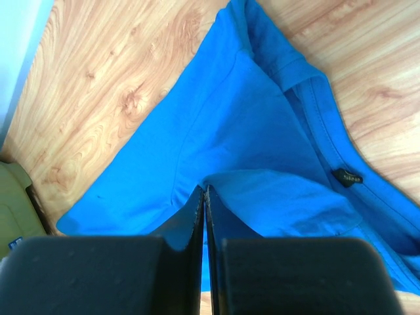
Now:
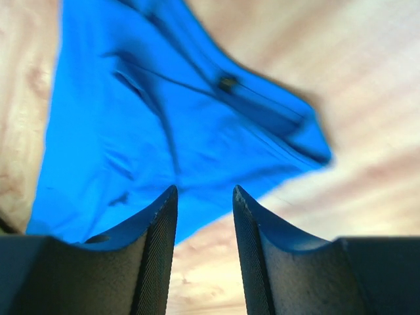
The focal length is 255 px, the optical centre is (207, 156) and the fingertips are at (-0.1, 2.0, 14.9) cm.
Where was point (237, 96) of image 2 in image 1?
[354, 192]
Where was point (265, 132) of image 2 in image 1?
[383, 243]
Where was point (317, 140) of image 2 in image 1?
out of view
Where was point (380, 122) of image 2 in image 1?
out of view
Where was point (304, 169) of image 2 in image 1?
[409, 290]
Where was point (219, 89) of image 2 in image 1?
[335, 179]
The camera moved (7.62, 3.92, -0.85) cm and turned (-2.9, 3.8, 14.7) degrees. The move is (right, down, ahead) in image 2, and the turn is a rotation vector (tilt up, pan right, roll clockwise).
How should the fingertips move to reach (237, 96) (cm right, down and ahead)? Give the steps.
Same point in image 1: (354, 192)
Lens distortion: small
Corrected for the turn = (354, 192) rotated by (2.9, -3.8, -14.7) degrees = (335, 143)
Shift in x = 335 − 237 = 98 px
Pixels from centre = 335 − 207 = 128 px
Depth = (focal length × move right − pixels from centre × move ahead) ÷ shift = (255 × 7.62 − 128 × (-0.85)) ÷ 98 = (1943.1 − (-108.8)) ÷ 98 = 2051.9 ÷ 98 = 20.9 cm
Right of the camera = (x − centre x) × depth ÷ focal length = (237 − 207) × 20.9 ÷ 255 = 2.5 cm
Down from the camera = (y − centre y) × depth ÷ focal length = (96 − 156) × 20.9 ÷ 255 = -4.9 cm
From the fingertips = (right, down, depth) − fingertips = (2.5, -4.9, 20.9) − (-0.1, 2.0, 14.9) = (2.6, -6.9, 6.0) cm
Between the fingers? no
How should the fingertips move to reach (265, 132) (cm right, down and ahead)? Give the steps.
Same point in image 1: (383, 243)
Lens distortion: small
Corrected for the turn = (383, 243) rotated by (2.9, -3.8, -14.7) degrees = (371, 183)
Shift in x = 371 − 265 = 106 px
Pixels from centre = 371 − 207 = 164 px
Depth = (focal length × move right − pixels from centre × move ahead) ÷ shift = (255 × 7.62 − 164 × (-0.85)) ÷ 106 = (1943.1 − (-139.4)) ÷ 106 = 2082.5 ÷ 106 = 19.6 cm
Right of the camera = (x − centre x) × depth ÷ focal length = (265 − 207) × 19.6 ÷ 255 = 4.5 cm
Down from the camera = (y − centre y) × depth ÷ focal length = (132 − 156) × 19.6 ÷ 255 = -1.8 cm
From the fingertips = (right, down, depth) − fingertips = (4.5, -1.8, 19.6) − (-0.1, 2.0, 14.9) = (4.6, -3.8, 4.7) cm
Between the fingers? no
